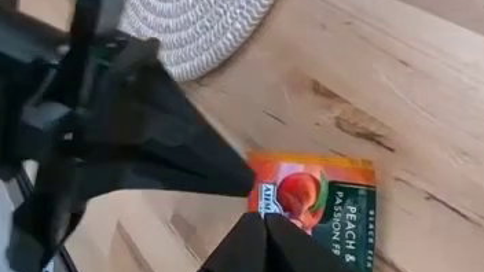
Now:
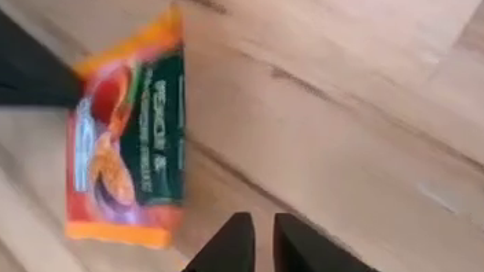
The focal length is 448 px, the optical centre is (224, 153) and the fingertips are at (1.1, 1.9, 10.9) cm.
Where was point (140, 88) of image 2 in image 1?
[331, 200]
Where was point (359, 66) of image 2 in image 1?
out of view
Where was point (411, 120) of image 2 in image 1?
out of view
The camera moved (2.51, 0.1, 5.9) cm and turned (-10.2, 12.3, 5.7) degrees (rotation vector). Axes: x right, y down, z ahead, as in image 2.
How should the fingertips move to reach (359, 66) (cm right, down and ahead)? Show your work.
Match in image 1: out of view, so can't triangulate
Estimated depth ≈ 10.3 cm
Right of the camera = (x - centre x) * depth / focal length = (359 - 224) * 10.3 / 448 = 3.1 cm
Down from the camera = (y - centre y) * depth / focal length = (66 - 153) * 10.3 / 448 = -2.0 cm
From the fingertips = (right, down, depth) - fingertips = (3.1, -2.0, 10.3) - (1.1, 1.9, 10.9) = (2.0, -3.9, -0.6) cm
Would the fingertips close on that exact spot? no
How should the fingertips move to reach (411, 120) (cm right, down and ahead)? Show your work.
Match in image 1: out of view, so can't triangulate
Estimated depth ≈ 9.9 cm
Right of the camera = (x - centre x) * depth / focal length = (411 - 224) * 9.9 / 448 = 4.1 cm
Down from the camera = (y - centre y) * depth / focal length = (120 - 153) * 9.9 / 448 = -0.7 cm
From the fingertips = (right, down, depth) - fingertips = (4.1, -0.7, 9.9) - (1.1, 1.9, 10.9) = (3.0, -2.6, -1.0) cm
Would the fingertips close on that exact spot? no
